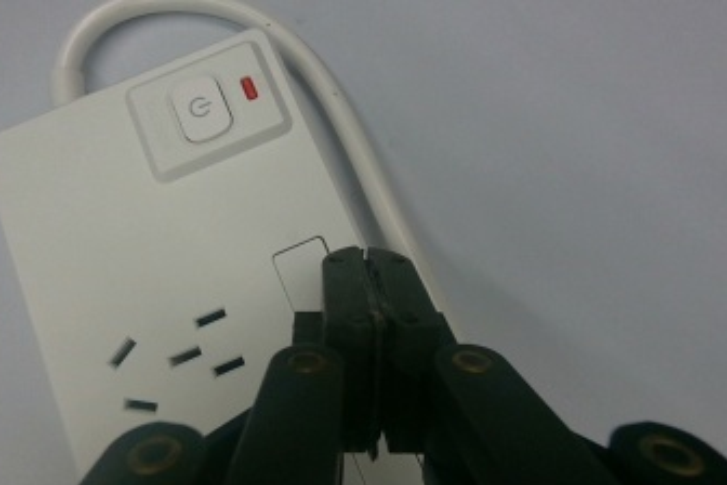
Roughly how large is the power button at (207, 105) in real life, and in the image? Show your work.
Real size ≈ 1.3 cm
Edge pixels: (177, 118), (224, 99)
Apparent size = √((224 − 177)² + (118 − 99)²) = 51 px
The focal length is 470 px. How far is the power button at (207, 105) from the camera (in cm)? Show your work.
Depth = focal length × real size / apparent size = 470 × 1.3 / 51 = 12.0 cm
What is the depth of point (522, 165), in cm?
14.5
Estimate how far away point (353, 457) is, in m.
0.095
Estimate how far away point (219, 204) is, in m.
0.120
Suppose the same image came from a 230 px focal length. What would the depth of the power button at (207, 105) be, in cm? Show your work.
Depth = focal length × real size / apparent size = 230 × 1.3 / 51 = 5.9 cm
